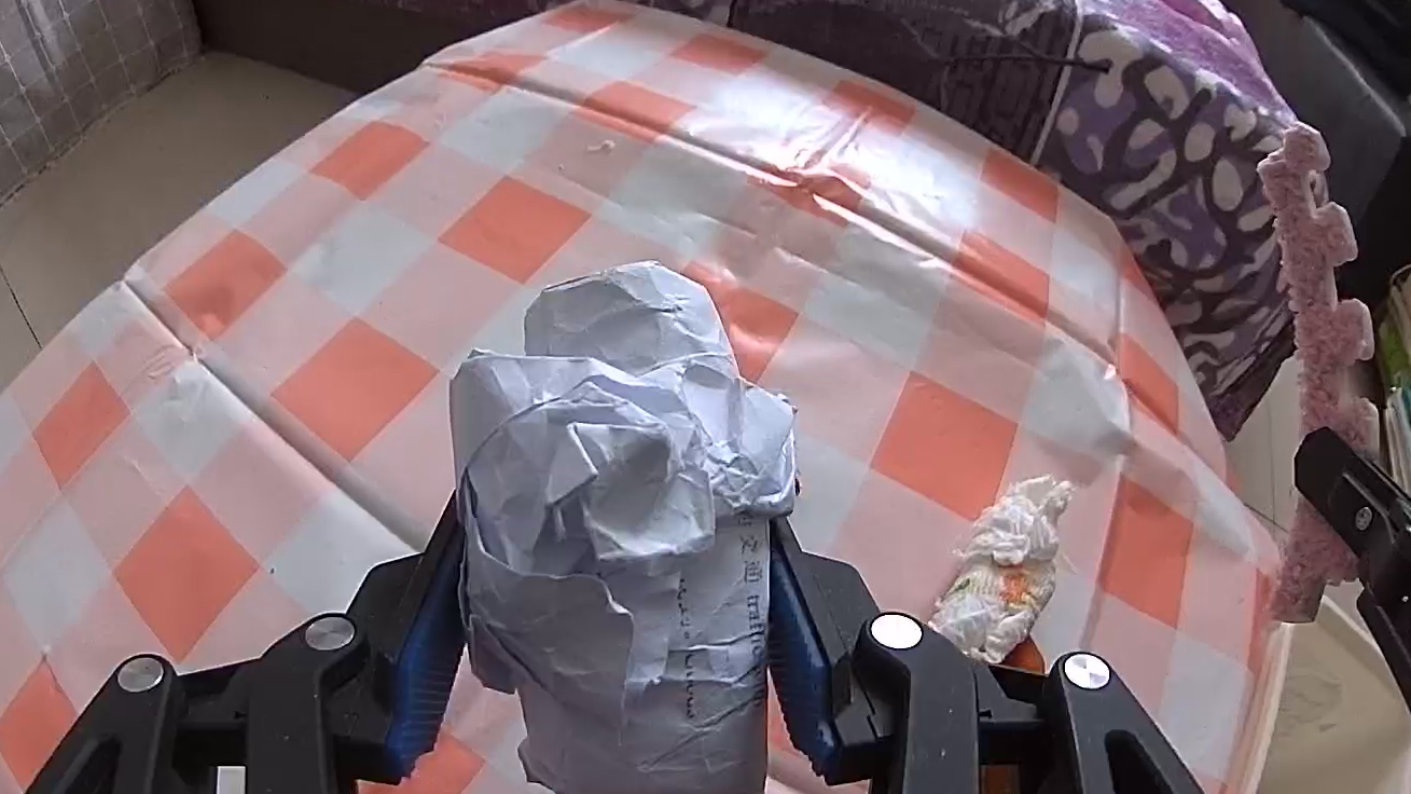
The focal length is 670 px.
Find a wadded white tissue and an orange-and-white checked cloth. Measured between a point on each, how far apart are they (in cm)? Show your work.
Wadded white tissue: pixel (623, 468), depth ~ 8.0 cm
Orange-and-white checked cloth: pixel (197, 468), depth ~ 24.0 cm
Offset in the image plane ~ 18.2 cm
Depth offset = 24.0 - 8.0 = 16.0 cm
Straight-line distance = sqrt(offset in the image plane**2 + depth offset**2) = sqrt(18.2**2 + 16.0**2) = 24.2 cm
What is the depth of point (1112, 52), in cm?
34.6
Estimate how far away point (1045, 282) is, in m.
0.30
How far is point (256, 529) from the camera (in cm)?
22.6
